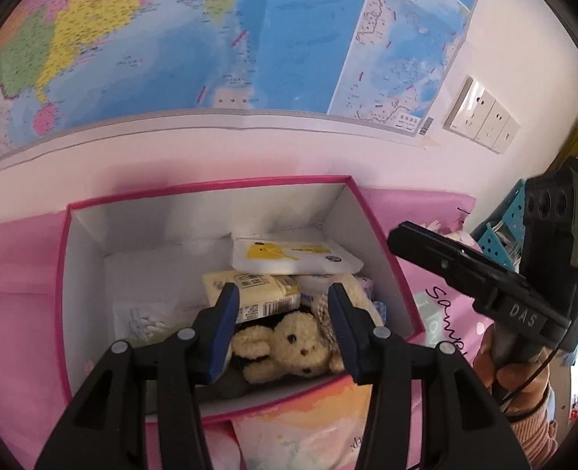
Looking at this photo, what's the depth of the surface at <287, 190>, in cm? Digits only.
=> 22.4
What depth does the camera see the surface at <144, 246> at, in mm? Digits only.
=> 221
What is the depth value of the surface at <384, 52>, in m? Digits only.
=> 0.149
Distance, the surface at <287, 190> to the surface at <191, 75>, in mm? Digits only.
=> 139
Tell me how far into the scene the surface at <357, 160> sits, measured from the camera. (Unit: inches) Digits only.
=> 10.4
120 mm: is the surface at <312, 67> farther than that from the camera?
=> Yep
